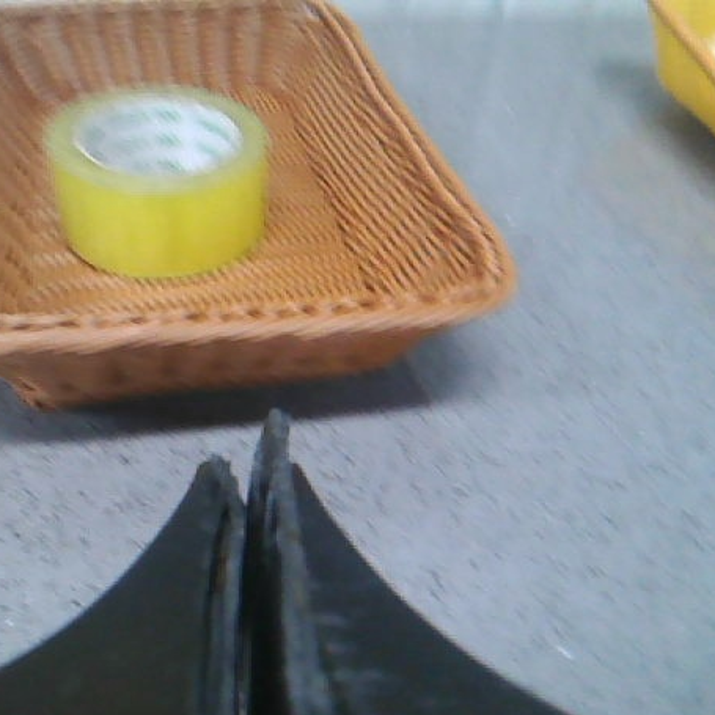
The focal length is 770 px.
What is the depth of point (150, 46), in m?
0.529
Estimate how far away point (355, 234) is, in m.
0.414
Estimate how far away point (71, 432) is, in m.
0.324
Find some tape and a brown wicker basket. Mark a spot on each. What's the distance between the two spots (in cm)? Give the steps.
Tape: pixel (157, 179), depth ≈ 35.9 cm
Brown wicker basket: pixel (415, 236), depth ≈ 37.4 cm
Difference across the image ≈ 12.5 cm
Depth difference = 37.4 − 35.9 = 1.5 cm
Total distance = √(difference across the image² + depth difference²) = √(12.5² + 1.5²) = 12.6 cm
